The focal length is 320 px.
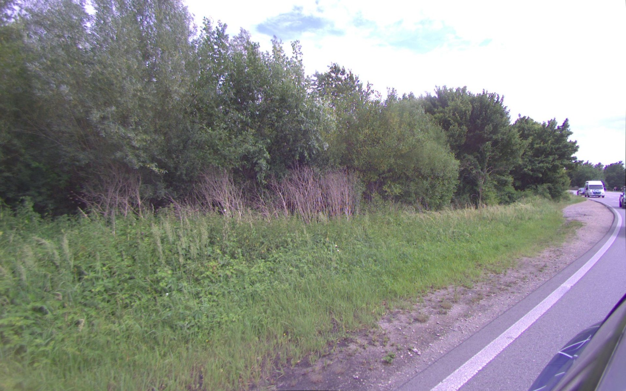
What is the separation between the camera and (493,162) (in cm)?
2367

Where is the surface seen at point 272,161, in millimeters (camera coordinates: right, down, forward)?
(-1296, -1048, 11512)

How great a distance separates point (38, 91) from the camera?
6895 mm

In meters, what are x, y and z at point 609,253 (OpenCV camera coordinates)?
(7.09, 1.40, 7.64)

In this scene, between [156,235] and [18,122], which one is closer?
[156,235]

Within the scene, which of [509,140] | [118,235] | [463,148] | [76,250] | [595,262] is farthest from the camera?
[463,148]

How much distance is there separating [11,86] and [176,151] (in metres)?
3.83

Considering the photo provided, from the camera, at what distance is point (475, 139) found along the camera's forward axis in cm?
2480

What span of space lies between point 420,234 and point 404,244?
1065 mm

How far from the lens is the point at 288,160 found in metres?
10.8

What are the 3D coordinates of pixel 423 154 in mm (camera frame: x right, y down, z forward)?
(5234, -1632, 14829)

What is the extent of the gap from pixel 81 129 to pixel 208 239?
4492 mm

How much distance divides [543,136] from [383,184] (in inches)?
1355

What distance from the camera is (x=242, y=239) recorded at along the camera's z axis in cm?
587

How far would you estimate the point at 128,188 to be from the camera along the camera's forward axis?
23.5 ft

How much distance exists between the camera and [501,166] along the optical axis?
2369 centimetres

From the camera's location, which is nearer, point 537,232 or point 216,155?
point 216,155

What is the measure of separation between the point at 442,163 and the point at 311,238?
1000cm

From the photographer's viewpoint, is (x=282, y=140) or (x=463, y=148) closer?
(x=282, y=140)

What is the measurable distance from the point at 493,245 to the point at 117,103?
9.20m

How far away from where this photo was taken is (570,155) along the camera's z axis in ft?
117

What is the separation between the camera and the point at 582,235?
10266 mm

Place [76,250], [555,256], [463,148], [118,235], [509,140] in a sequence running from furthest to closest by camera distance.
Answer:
[463,148], [509,140], [555,256], [118,235], [76,250]
